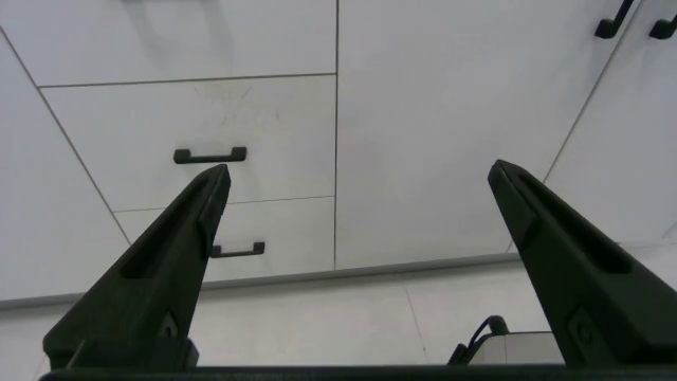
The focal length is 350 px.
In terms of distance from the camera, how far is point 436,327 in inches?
29.80

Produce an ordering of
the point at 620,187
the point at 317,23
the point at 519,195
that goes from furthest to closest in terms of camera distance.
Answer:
1. the point at 620,187
2. the point at 317,23
3. the point at 519,195

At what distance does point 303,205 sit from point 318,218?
4.3 centimetres

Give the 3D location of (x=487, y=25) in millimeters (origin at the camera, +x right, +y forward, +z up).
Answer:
(193, 439, 216)

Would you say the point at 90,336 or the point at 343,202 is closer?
the point at 90,336

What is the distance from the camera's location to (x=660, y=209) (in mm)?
747

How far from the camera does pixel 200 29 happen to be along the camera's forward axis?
40.3 cm

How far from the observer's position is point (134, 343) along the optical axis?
0.07m

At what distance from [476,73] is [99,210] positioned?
2.003 feet

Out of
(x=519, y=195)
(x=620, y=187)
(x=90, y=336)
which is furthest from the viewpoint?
(x=620, y=187)

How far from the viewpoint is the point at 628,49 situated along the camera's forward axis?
488 mm

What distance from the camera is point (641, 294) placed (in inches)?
2.99

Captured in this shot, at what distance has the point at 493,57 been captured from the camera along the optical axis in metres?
0.47

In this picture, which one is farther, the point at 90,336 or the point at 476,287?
the point at 476,287

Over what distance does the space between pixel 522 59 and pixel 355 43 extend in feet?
0.78

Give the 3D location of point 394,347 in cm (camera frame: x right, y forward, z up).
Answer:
(12.1, 72.6, -32.3)

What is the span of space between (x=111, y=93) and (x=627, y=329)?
1.744ft

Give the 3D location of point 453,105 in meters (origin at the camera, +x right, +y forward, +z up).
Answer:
(0.172, 0.508, 0.131)

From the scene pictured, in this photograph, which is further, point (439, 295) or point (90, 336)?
point (439, 295)

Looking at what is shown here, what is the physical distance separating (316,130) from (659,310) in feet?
1.51

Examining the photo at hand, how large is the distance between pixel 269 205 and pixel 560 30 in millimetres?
495

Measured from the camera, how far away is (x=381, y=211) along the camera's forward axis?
0.63 m

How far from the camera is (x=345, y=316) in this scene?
2.518 feet
